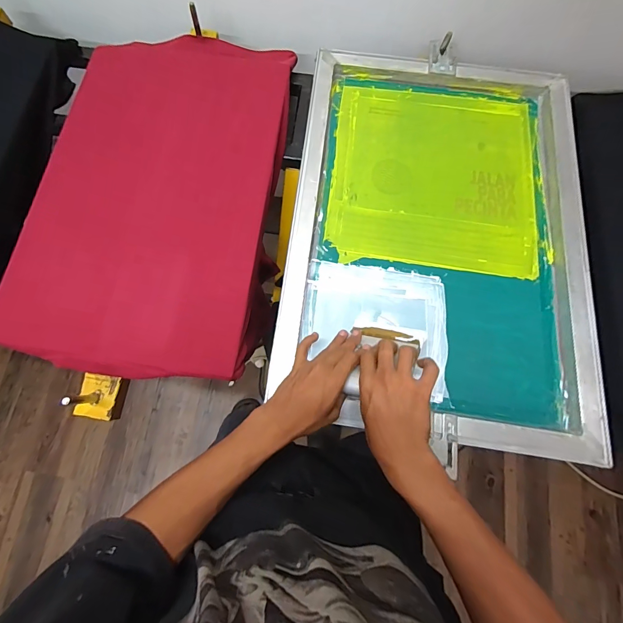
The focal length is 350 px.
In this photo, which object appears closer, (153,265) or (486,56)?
(153,265)

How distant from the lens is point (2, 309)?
52.0 centimetres

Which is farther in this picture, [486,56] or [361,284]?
[486,56]

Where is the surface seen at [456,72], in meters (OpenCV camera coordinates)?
(0.270, -0.456, 0.643)

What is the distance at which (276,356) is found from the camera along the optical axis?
0.514m

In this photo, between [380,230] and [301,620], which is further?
[380,230]

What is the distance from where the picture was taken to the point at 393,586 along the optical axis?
305mm

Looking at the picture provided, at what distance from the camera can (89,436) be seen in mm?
1264

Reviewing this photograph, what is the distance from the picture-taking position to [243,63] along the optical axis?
65.3cm

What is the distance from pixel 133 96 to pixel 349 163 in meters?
0.434

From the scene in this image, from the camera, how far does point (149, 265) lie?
21.29 inches

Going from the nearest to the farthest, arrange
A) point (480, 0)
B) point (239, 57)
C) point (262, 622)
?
point (262, 622) < point (239, 57) < point (480, 0)

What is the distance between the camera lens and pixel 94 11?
780 mm

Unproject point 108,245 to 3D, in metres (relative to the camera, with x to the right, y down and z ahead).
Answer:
(-0.336, -0.111, 0.533)

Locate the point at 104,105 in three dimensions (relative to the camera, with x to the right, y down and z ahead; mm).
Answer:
(-389, -388, 579)

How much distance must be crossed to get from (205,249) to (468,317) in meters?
0.437

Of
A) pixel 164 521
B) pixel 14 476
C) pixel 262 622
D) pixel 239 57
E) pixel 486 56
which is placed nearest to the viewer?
pixel 262 622

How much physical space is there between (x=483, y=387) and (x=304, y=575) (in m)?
0.380

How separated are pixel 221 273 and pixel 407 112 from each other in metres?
0.460

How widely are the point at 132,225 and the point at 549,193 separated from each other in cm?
71.6

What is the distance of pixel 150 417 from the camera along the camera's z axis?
129.3 centimetres

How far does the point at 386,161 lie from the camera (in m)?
0.622

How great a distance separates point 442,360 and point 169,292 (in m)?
0.437
